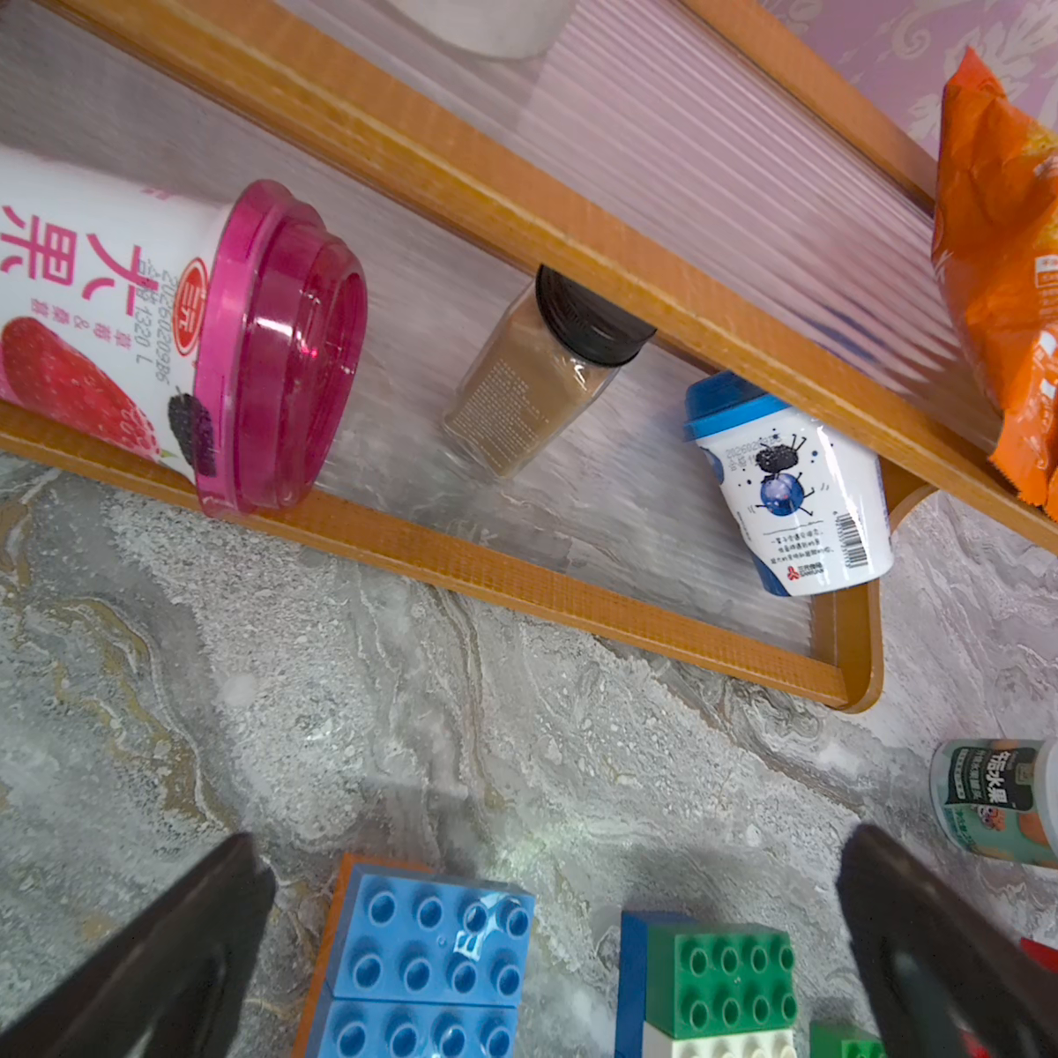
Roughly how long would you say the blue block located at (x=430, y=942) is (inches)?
Approx. 2.6 inches

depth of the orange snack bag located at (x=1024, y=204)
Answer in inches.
Approx. 7.8 inches

